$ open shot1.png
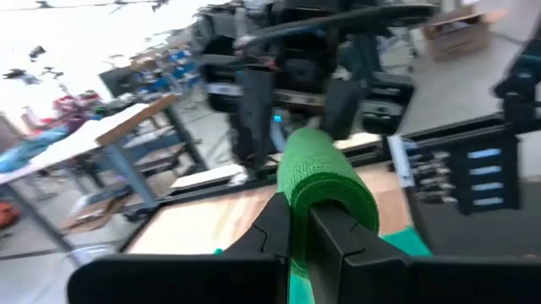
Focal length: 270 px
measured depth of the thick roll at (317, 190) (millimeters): 89
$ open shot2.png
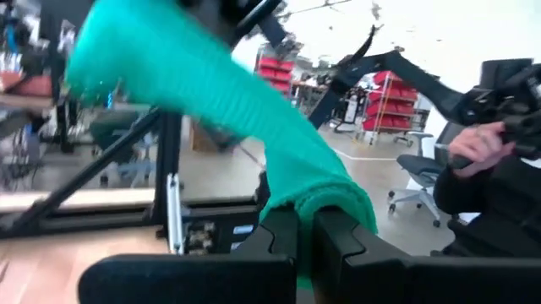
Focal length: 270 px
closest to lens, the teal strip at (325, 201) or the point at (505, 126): teal strip at (325, 201)
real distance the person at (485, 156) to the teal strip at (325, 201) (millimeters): 492
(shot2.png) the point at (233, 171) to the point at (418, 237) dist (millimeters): 1945
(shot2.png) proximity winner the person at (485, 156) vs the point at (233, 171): person at (485, 156)
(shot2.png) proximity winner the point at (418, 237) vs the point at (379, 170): point at (418, 237)
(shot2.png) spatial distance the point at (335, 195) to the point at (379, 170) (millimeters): 4086
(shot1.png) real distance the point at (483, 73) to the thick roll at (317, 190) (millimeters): 3365
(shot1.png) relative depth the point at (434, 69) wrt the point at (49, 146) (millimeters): 1449
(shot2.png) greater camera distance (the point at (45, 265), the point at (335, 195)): point at (45, 265)
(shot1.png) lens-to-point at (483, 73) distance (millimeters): 2640
